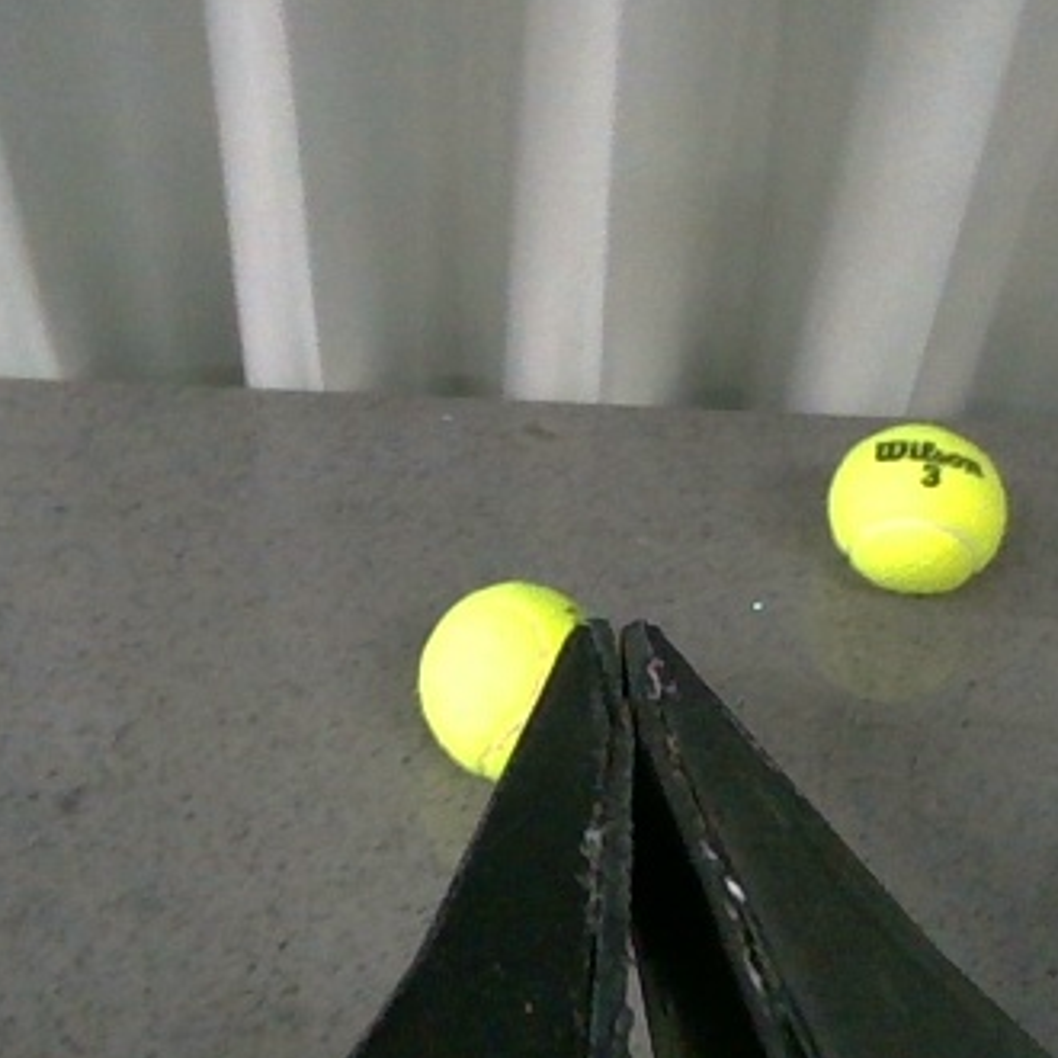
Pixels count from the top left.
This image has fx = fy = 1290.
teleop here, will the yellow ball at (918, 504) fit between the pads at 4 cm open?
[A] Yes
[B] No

B

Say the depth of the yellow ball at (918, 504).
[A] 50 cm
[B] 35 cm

A

